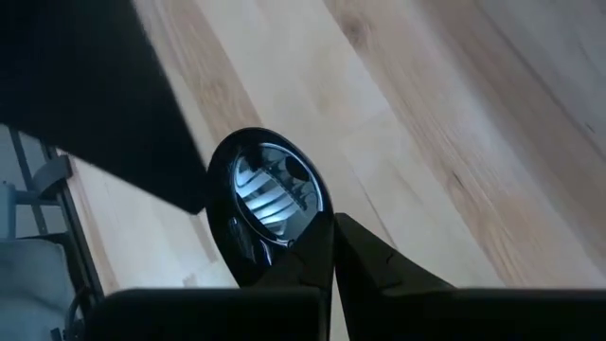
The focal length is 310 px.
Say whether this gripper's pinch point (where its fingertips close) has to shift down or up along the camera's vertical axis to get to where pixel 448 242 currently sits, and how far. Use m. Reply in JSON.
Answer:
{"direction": "down", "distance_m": 0.025}

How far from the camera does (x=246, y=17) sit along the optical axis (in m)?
0.25

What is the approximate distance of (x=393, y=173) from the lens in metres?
0.20

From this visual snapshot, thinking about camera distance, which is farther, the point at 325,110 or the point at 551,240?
the point at 325,110

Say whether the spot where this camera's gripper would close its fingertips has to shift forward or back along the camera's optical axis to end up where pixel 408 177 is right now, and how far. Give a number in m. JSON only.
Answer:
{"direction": "forward", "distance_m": 0.088}

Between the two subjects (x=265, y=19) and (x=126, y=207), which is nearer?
(x=265, y=19)

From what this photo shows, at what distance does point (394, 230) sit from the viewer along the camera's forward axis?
20.0 centimetres

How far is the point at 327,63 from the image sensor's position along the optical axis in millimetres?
223

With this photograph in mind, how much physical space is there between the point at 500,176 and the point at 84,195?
382 mm

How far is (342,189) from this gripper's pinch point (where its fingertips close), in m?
0.11

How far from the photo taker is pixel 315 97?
0.23 metres

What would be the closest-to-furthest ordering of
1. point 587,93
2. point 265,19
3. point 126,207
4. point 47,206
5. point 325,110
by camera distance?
point 587,93 < point 325,110 < point 265,19 < point 126,207 < point 47,206

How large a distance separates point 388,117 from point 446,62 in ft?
0.16

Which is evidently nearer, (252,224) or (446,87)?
(252,224)

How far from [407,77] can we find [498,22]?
58mm

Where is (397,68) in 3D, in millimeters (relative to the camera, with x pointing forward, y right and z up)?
(203, 62, 68)

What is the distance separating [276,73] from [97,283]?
28.2 centimetres

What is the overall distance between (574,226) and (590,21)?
11.0 cm

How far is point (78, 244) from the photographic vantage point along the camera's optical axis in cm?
32.8

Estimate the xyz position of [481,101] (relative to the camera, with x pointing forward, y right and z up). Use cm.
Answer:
(18.3, 10.7, 4.2)

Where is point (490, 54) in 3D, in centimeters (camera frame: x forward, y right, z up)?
(18.2, 11.2, 7.0)

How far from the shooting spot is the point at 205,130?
266 millimetres

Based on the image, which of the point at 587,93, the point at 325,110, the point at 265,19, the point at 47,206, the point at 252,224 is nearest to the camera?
the point at 252,224

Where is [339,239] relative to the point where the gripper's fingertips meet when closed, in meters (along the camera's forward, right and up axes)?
(-0.022, 0.000, -0.001)

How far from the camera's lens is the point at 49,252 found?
337mm

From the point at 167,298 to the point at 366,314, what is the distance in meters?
0.05

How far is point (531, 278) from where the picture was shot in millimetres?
169
